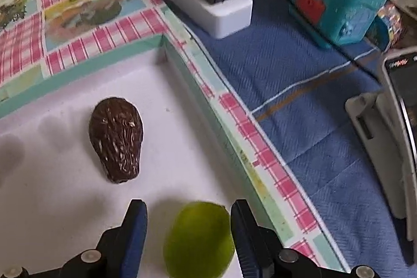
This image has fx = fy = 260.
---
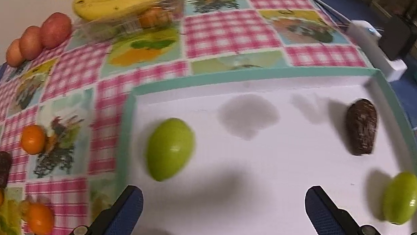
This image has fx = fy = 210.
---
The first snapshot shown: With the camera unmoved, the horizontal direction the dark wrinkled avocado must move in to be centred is right.
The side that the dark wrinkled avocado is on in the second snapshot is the right.
